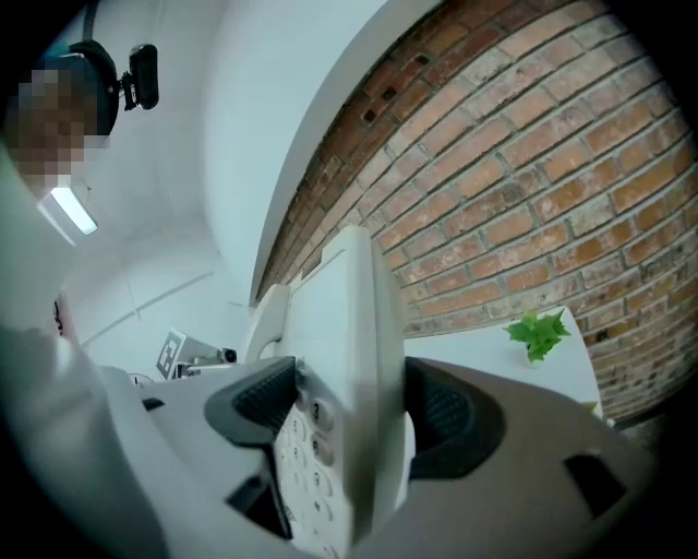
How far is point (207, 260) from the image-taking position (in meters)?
1.960

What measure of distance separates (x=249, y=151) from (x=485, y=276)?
84.9cm

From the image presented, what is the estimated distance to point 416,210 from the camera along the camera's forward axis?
0.364 m

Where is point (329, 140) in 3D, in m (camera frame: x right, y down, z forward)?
(-0.057, -0.416, 0.418)

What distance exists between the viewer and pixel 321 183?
20.39 inches

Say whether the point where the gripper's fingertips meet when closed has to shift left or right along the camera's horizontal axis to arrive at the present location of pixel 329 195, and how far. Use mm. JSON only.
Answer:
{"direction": "left", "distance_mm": 56}

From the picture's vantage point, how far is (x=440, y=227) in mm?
344

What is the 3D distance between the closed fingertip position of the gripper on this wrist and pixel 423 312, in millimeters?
431

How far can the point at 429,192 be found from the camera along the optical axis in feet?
1.073

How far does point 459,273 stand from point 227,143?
1124mm

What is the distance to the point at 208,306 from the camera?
1821mm

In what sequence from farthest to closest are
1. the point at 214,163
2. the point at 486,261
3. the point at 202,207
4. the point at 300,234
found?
the point at 202,207 → the point at 214,163 → the point at 300,234 → the point at 486,261

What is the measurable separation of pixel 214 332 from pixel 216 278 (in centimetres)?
73.6

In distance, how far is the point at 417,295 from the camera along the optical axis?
458 millimetres

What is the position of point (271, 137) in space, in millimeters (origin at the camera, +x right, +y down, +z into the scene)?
(-228, -411, 372)

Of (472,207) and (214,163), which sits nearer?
(472,207)

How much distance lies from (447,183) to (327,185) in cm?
36.6

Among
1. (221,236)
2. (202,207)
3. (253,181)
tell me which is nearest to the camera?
(253,181)

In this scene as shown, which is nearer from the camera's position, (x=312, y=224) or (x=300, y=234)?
(x=312, y=224)

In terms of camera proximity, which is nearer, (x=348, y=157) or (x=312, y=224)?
(x=348, y=157)

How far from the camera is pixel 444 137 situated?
250 mm

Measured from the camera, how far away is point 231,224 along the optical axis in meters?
0.978

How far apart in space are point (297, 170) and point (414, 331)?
0.646 m

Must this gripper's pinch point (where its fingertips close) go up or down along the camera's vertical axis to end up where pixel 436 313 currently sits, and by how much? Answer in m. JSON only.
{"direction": "down", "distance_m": 0.053}

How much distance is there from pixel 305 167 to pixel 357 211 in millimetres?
225

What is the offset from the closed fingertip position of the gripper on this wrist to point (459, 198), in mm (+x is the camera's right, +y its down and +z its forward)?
(240, -218, 183)

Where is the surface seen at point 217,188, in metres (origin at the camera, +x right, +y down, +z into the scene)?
(-0.983, -0.664, 0.957)
